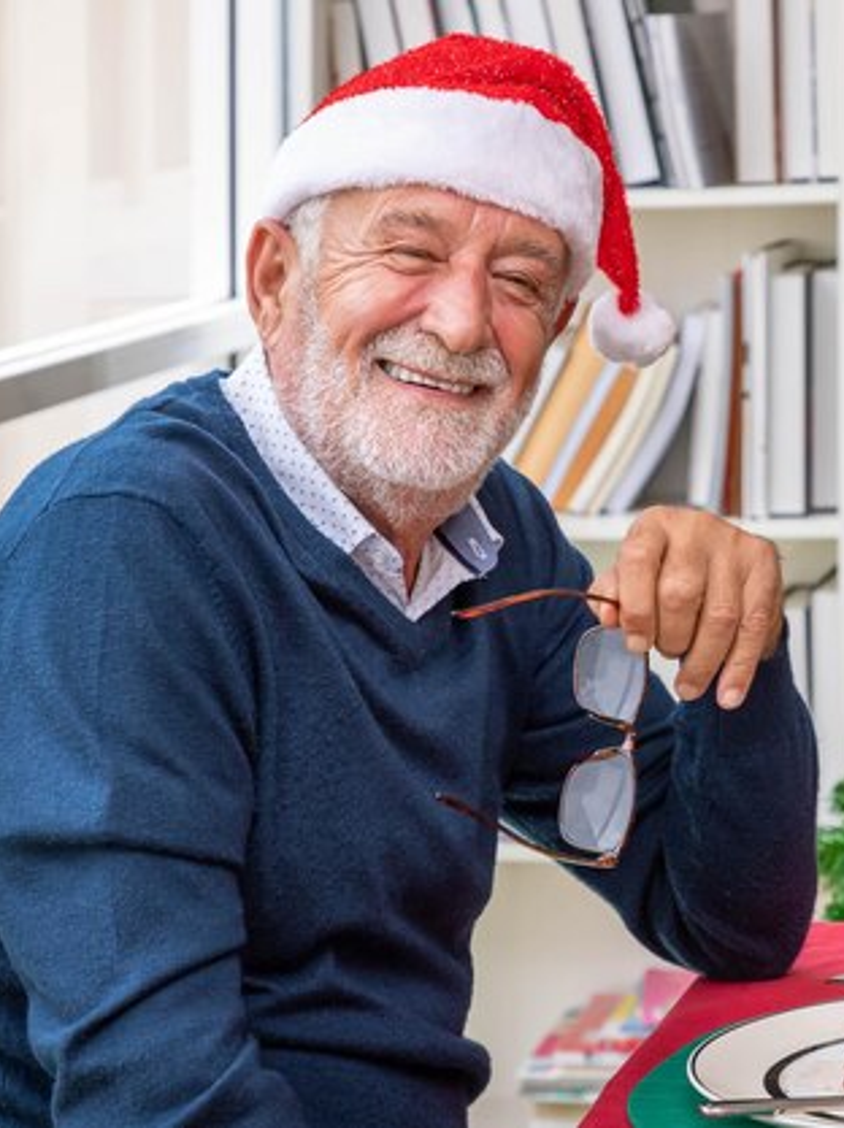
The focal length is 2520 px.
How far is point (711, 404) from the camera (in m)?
3.04
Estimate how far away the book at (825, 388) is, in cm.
304.1
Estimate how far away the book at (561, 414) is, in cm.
304.9
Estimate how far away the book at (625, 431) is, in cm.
303.7
